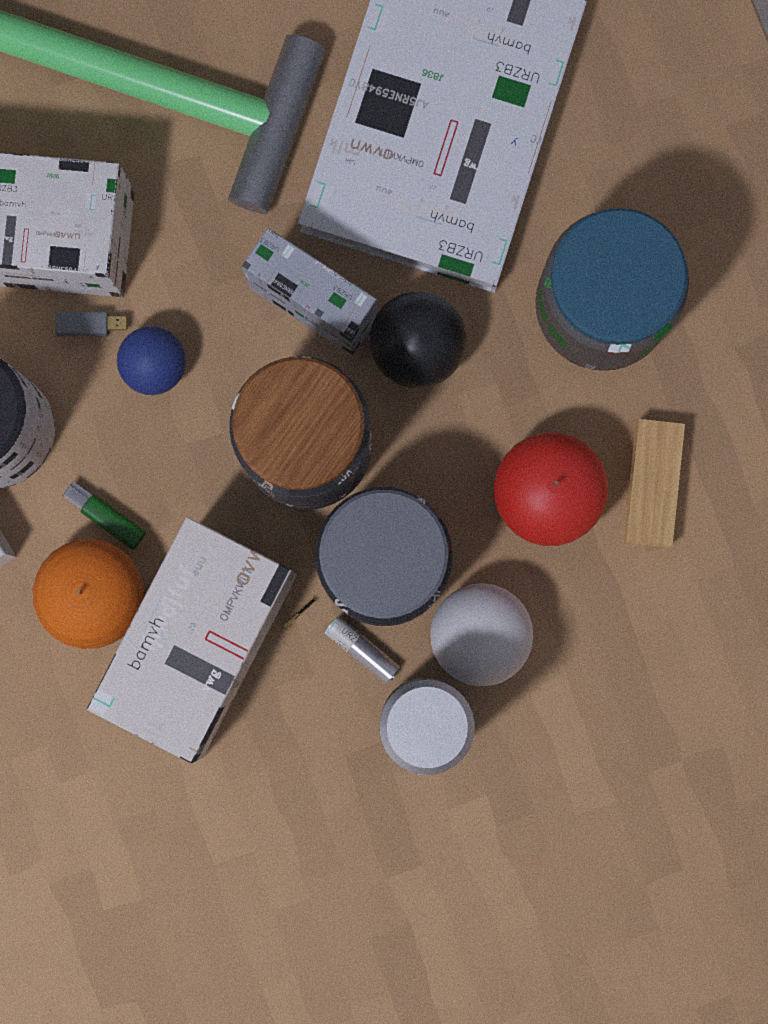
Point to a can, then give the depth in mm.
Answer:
(426, 726), 1120 mm

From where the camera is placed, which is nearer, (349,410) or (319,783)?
(349,410)

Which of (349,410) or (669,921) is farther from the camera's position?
(669,921)

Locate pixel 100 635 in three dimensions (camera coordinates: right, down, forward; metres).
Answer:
(-0.170, 0.074, 1.209)

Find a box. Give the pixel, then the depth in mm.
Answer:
[310,291], 1199 mm

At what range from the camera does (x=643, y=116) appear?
50.45 inches

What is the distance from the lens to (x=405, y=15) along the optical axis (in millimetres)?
1261

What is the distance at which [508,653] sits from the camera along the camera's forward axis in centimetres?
120.0

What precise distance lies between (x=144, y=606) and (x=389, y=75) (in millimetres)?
366

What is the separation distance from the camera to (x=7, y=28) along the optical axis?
1262 mm

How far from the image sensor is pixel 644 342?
3.895 feet

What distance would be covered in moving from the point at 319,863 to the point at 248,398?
0.304 m

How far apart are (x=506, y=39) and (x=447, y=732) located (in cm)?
44.3

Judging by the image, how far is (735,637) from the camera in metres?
1.256

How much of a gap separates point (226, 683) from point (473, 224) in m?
0.323

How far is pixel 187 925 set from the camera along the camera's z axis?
1245mm

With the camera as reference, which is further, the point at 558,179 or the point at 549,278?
the point at 558,179

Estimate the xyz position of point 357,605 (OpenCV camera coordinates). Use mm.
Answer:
(-15, 54, 1163)

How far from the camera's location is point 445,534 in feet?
3.885
